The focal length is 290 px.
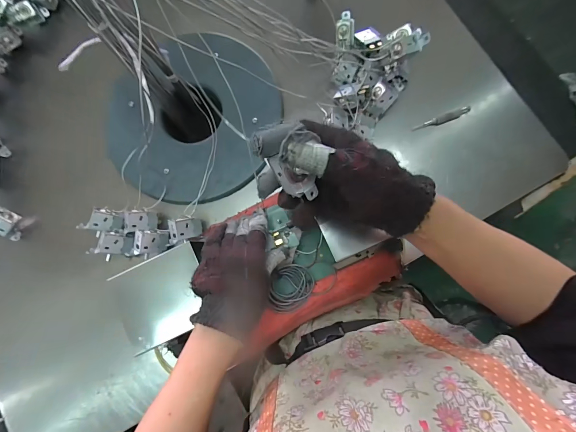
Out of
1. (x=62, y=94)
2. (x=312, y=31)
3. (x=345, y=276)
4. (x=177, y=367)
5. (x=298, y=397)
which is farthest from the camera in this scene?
(x=62, y=94)

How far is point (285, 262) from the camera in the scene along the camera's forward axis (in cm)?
45.9

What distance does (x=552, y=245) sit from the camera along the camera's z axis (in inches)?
50.10

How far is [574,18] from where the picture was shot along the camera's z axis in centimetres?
66.9

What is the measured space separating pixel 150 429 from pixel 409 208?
1.088ft

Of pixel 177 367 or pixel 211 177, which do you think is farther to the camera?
pixel 211 177

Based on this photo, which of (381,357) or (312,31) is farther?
(312,31)

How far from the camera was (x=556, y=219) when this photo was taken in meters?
1.257

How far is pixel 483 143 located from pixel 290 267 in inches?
14.84

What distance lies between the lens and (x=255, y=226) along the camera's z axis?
1.257 ft

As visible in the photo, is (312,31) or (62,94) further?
(62,94)

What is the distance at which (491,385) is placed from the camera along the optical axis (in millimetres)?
200

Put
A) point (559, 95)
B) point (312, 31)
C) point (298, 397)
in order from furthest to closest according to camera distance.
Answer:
point (559, 95)
point (312, 31)
point (298, 397)

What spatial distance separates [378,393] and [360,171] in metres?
0.174

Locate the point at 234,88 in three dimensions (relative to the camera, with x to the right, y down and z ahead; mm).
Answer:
(-94, -225, 506)

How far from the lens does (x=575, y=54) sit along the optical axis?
0.688 metres

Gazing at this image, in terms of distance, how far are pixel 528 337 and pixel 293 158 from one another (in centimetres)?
29.0

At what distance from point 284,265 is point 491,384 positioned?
300 millimetres

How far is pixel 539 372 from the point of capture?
0.711 feet

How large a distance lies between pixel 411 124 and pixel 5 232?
71.4cm

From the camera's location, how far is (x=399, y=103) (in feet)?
1.698

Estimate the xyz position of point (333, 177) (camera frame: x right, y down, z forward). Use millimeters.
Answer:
(40, -33, 250)

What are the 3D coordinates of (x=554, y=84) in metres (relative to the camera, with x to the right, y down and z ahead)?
(0.677, -0.335, 0.730)
